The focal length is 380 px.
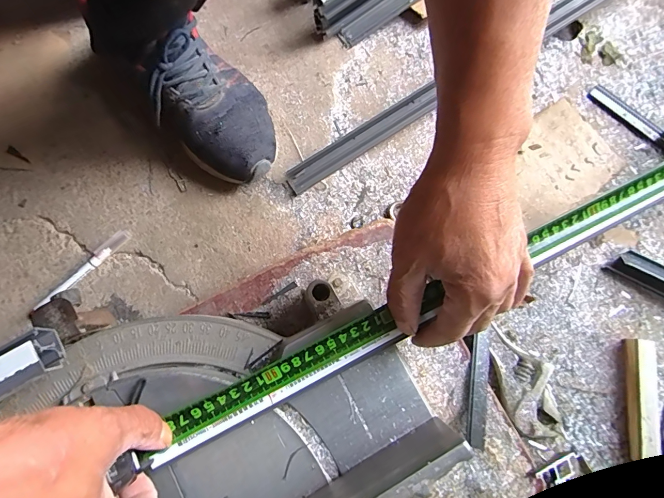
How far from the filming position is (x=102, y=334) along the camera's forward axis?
1.075 feet

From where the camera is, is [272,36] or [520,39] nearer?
[520,39]

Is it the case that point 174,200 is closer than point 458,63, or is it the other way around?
point 458,63

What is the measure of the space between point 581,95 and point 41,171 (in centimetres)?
69.5

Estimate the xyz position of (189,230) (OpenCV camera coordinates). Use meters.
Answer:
(-0.168, -0.022, 0.444)

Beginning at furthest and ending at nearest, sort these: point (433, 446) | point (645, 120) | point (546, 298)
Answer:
point (645, 120)
point (546, 298)
point (433, 446)

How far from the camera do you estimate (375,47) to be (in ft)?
1.692

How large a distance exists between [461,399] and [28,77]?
0.658 metres

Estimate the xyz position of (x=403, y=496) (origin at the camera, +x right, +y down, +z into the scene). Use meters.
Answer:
(0.044, 0.154, 0.237)

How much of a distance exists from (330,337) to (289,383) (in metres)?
0.046

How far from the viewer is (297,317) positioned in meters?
0.392

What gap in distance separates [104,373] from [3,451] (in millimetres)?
162

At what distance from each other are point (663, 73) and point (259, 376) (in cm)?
64.4

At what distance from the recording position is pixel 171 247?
1.436 feet

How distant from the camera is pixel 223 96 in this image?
1.396 feet

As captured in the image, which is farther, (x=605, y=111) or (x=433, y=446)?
(x=605, y=111)

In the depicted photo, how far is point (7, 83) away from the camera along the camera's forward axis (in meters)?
0.486

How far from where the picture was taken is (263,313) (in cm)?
39.4

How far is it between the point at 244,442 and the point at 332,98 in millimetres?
404

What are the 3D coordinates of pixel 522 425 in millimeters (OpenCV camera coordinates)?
(196, 183, 396)

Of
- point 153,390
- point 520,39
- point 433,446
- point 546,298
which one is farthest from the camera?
point 546,298

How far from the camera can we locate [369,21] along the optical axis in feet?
1.689

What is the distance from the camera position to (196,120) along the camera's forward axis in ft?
1.363
